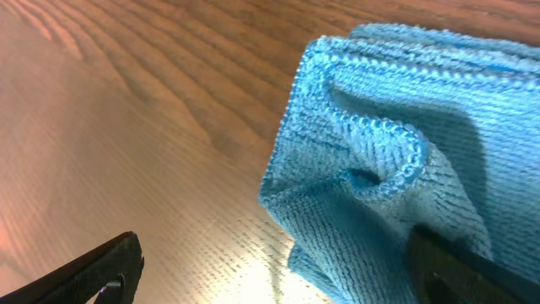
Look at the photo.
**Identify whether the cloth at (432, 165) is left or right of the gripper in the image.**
right

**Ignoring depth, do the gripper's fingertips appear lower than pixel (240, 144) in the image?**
yes

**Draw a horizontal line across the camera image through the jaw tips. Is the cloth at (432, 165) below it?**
no

